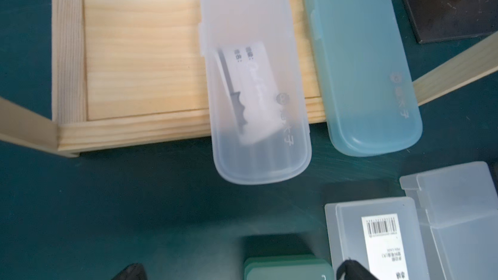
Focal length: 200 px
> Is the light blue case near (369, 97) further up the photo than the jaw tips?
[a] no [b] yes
b
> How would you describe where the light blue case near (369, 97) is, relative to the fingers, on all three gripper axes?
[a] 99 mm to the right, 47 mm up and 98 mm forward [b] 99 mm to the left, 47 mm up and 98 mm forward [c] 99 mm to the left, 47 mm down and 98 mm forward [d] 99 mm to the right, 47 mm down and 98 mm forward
a
